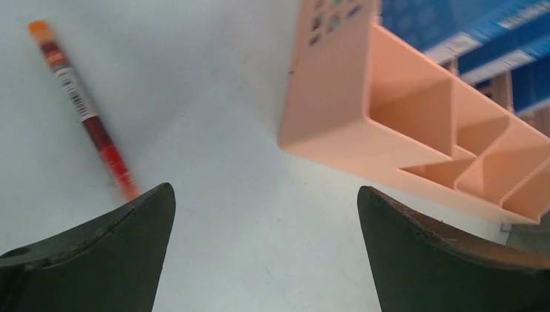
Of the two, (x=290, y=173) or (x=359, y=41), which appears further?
(x=290, y=173)

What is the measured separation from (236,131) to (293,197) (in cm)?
6.6

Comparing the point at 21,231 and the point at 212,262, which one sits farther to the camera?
the point at 212,262

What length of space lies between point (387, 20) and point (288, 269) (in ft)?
0.654

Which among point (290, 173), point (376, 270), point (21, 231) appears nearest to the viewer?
point (376, 270)

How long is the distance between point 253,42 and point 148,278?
0.188 meters

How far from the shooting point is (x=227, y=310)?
203mm

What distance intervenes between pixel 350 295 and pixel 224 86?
19.0cm

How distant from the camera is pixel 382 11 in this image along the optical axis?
245mm

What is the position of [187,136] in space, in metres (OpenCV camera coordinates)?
(-0.058, -0.013, 0.207)

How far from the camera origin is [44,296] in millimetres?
63

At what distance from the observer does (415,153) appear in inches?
8.15

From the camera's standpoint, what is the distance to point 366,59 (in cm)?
17.7

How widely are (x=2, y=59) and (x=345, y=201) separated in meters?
0.246

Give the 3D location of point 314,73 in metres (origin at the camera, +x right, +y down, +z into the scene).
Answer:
(0.028, -0.058, 0.223)

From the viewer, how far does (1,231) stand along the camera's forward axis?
0.151m

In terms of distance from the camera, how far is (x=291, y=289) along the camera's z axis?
229 millimetres

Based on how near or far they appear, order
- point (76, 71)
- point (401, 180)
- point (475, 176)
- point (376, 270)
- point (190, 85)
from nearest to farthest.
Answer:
point (376, 270) < point (76, 71) < point (190, 85) < point (401, 180) < point (475, 176)

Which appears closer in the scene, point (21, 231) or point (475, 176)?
point (21, 231)

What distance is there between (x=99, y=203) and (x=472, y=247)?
0.176m

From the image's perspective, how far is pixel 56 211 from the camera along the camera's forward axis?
0.537 feet

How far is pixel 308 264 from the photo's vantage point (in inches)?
9.46

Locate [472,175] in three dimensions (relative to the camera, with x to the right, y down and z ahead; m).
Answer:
(0.206, 0.020, 0.334)
